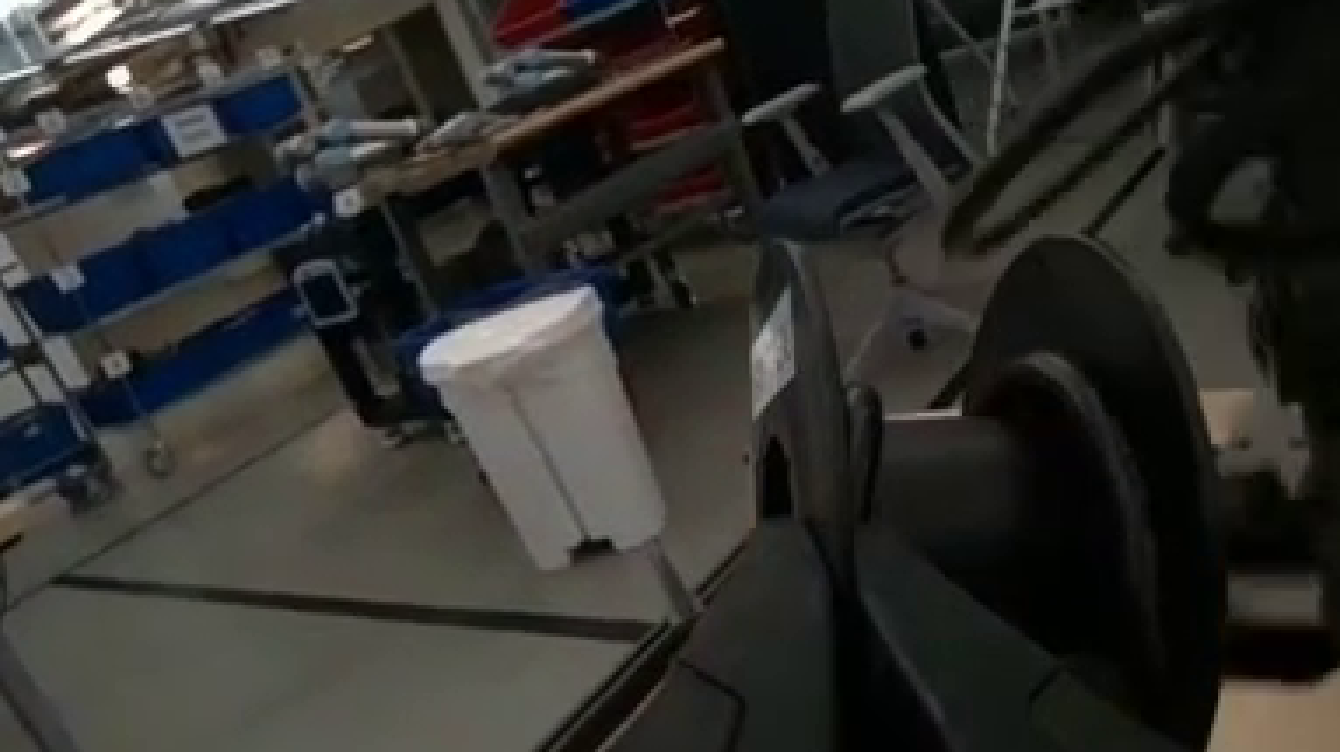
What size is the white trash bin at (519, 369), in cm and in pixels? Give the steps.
True size ~ 60.6 cm
Opposite edges: (503, 314), (577, 547)
Size in the image = sqrt((577 - 503)**2 + (547 - 314)**2) = 244 px
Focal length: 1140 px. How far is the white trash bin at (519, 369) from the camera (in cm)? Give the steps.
Depth = focal length * true size / size in the image = 1140 * 60.6 / 244 = 283.1 cm
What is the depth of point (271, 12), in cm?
567.7
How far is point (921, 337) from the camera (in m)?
3.381
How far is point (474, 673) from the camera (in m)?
2.474
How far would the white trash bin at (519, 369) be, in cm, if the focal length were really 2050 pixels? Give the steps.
Depth = focal length * true size / size in the image = 2050 * 60.6 / 244 = 509.1 cm
